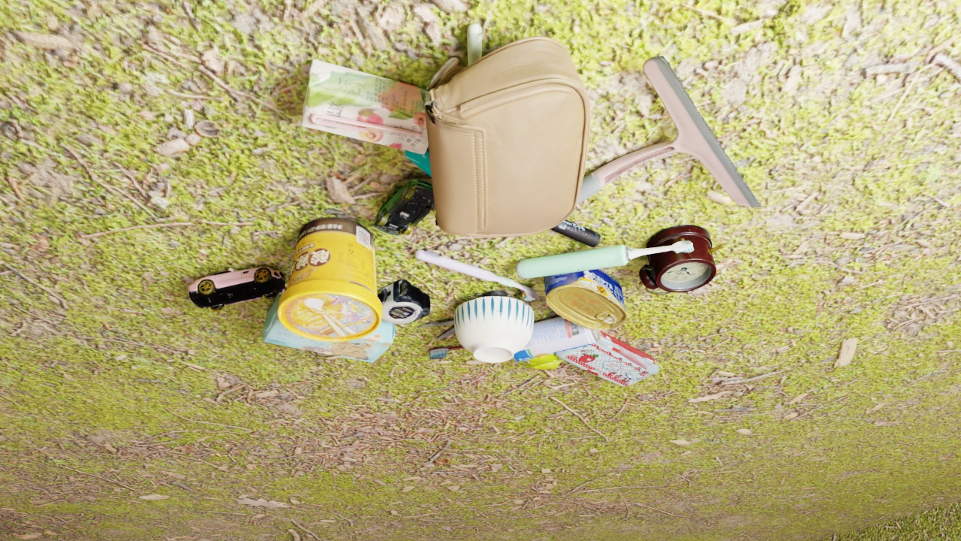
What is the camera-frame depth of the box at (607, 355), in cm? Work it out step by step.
Edge pixels: (555, 353), (658, 371)
Physical span parallel to the image plane ~ 17.1 cm
Span in the image = sqrt((658 - 555)**2 + (371 - 353)**2) = 105 px
Focal length ~ 690 px
Depth = focal length * physical span / span in the image = 690 * 17.1 / 105 = 112.4 cm
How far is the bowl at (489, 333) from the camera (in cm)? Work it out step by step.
Edge pixels: (454, 329), (533, 329)
Physical span parallel to the image plane ~ 11.3 cm
Span in the image = 533 - 454 = 79 px
Depth = focal length * physical span / span in the image = 690 * 11.3 / 79 = 98.7 cm
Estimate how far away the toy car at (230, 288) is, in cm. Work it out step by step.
Edge pixels: (189, 297), (282, 276)
Physical span parallel to the image plane ~ 12.6 cm
Span in the image = sqrt((282 - 189)**2 + (297 - 276)**2) = 95 px
Depth = focal length * physical span / span in the image = 690 * 12.6 / 95 = 91.5 cm
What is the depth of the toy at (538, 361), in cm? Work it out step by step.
Edge pixels: (514, 359), (561, 361)
Physical span parallel to the image plane ~ 7.7 cm
Span in the image = sqrt((561 - 514)**2 + (361 - 359)**2) = 47 px
Depth = focal length * physical span / span in the image = 690 * 7.7 / 47 = 113.0 cm
